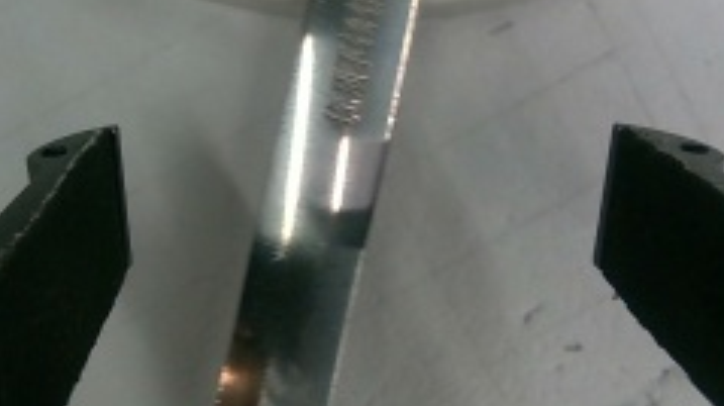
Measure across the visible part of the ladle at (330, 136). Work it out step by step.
Actual size: about 1.6 cm
Opposite edges: (282, 124), (385, 150)
Size in pixels = sqrt((385 - 282)^2 + (150 - 124)^2) = 106 px
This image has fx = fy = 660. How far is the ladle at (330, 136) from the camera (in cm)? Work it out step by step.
Depth = focal length * actual size / size in pixels = 660 * 1.6 / 106 = 10.0 cm
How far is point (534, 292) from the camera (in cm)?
11.9
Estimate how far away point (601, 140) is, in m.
0.119
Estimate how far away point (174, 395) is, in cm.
11.8
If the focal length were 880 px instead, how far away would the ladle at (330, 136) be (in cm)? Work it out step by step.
Depth = focal length * actual size / size in pixels = 880 * 1.6 / 106 = 13.3 cm
